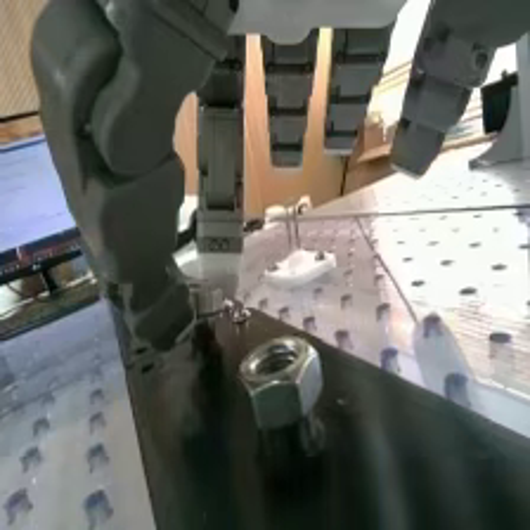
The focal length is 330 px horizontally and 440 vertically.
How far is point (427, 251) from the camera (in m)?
0.19
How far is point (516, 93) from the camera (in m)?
0.35
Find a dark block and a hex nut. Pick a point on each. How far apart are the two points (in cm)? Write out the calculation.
Dark block: at (367, 455), depth ≈ 7.3 cm
Hex nut: at (282, 382), depth ≈ 7.2 cm
Offset in the image plane ≈ 2.3 cm
Depth offset = 7.3 - 7.2 = 0.1 cm
Distance = √(offset in the image plane² + depth offset²) = √(2.3² + 0.1²) = 2.3 cm
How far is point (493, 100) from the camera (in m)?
1.98
